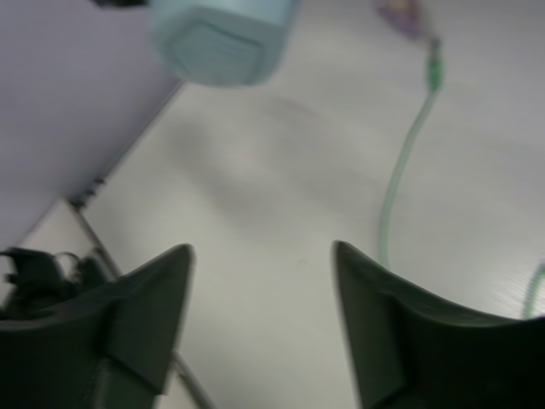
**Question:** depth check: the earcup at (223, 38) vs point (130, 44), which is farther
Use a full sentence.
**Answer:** Comparing how far the earcup at (223, 38) and point (130, 44) are from the camera, the farther is point (130, 44).

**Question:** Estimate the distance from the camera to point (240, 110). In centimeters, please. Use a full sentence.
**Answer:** The camera depth at point (240, 110) is 54.9 cm.

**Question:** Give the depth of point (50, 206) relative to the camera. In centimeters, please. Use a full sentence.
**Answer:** Point (50, 206) is at a depth of 67.6 cm.

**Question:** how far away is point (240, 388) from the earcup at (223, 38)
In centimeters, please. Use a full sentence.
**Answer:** The distance separating the earcup at (223, 38) and point (240, 388) is roughly 33.8 cm.

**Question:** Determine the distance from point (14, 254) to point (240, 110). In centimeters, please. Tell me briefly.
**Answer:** Straight-line distance, point (14, 254) to point (240, 110): 36.7 cm.

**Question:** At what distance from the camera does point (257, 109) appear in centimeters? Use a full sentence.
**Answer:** From the lens, point (257, 109) is about 53.3 cm away.

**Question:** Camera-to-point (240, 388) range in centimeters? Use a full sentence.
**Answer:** As far as I can tell, point (240, 388) is 36.2 cm from the camera.

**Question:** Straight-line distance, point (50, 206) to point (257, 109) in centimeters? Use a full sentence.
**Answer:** From point (50, 206) to point (257, 109) it is 47.6 cm.

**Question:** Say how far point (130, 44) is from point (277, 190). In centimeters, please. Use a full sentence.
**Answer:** Point (130, 44) and point (277, 190) are 42.2 cm apart.

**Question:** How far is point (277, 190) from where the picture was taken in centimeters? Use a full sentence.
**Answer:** The camera's distance to point (277, 190) comes out to 45.0 cm.

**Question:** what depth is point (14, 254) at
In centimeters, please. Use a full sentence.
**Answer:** Point (14, 254) has a depth from the camera of 40.1 cm.

